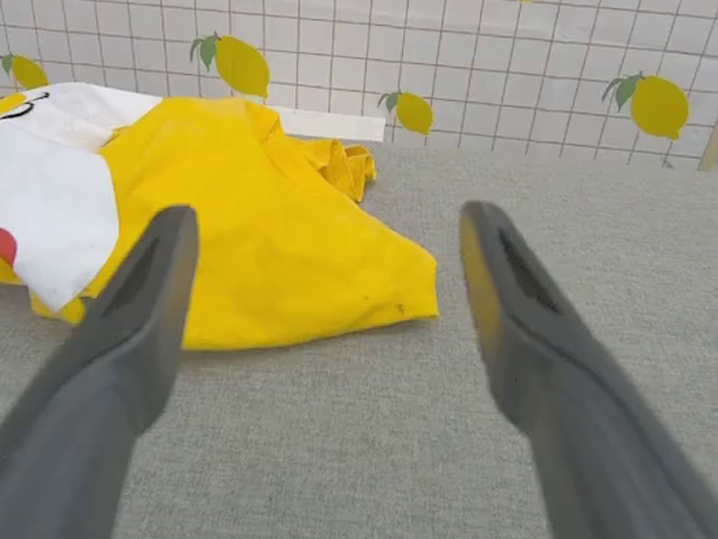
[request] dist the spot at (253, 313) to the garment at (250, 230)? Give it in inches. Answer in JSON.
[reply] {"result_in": 1.4}
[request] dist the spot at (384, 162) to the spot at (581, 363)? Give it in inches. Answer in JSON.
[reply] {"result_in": 14.4}
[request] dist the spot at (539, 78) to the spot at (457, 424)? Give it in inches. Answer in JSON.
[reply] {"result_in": 29.5}
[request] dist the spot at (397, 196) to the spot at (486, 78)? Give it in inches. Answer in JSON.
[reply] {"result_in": 22.8}
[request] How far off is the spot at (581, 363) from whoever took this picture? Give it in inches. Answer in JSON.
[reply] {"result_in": 3.8}
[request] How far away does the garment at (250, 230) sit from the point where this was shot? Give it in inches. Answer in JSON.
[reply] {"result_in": 11.7}
